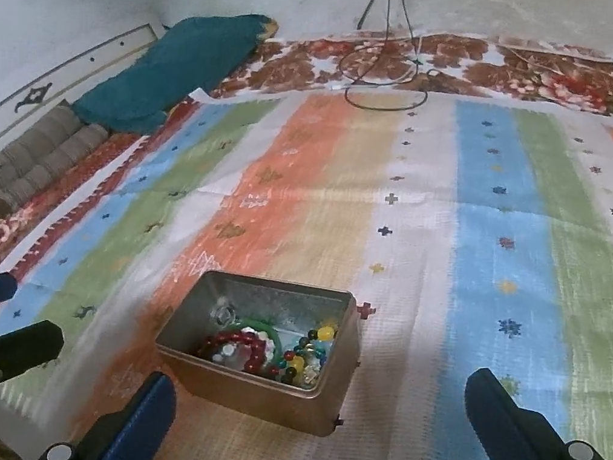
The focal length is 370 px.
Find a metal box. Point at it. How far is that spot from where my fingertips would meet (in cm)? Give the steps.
Where the fingertips would meet: pixel (329, 379), depth ≈ 12.9 cm
Metal box: pixel (291, 307), depth ≈ 31.6 cm
Forward = object depth - fingertip depth = 31.6 - 12.9 = 18.7 cm
Right of the fingertips ≈ -3.0 cm
Down from the fingertips ≈ -1.0 cm
Straight-line distance = √(forward² + right² + down²) = √(18.7² + (-3.0)² + (-1.0)²) = 19.0 cm
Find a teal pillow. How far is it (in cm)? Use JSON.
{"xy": [198, 51], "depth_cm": 88.4}
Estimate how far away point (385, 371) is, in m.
0.299
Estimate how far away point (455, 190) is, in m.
0.461
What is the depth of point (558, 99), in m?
0.672
